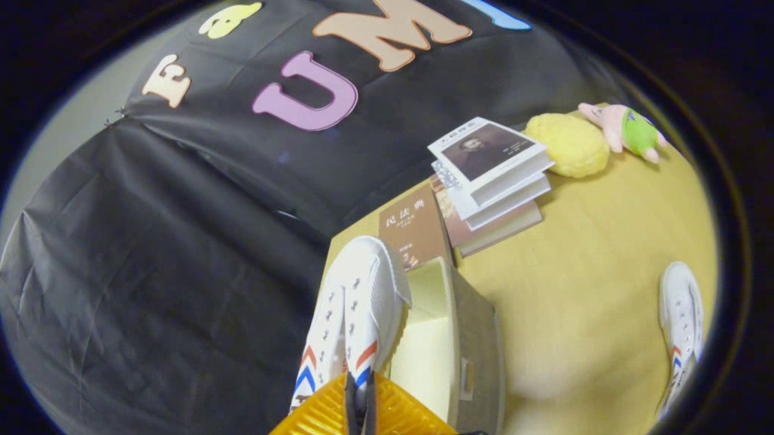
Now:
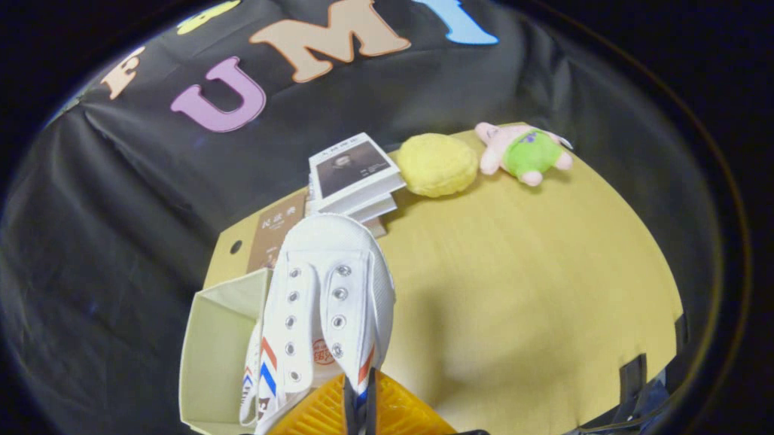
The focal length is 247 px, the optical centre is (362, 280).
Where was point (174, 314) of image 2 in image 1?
[284, 323]
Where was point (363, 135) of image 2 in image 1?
[479, 119]
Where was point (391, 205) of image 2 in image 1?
[545, 186]
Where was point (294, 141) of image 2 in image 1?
[402, 133]
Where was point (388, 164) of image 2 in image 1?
[531, 142]
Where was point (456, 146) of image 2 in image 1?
[583, 123]
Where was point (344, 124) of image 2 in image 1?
[451, 112]
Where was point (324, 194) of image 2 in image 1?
[469, 177]
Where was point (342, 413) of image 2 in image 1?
on the gripper
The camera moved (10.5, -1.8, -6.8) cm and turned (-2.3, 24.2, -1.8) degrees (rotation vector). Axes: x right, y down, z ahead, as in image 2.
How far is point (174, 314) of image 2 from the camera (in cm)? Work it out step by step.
In image 1: (284, 323)
Lens distortion: too large to triangulate
Depth by eye: about 71.5 cm
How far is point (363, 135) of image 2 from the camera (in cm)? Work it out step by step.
In image 1: (479, 119)
Lens distortion: too large to triangulate
Depth by eye: about 54.8 cm
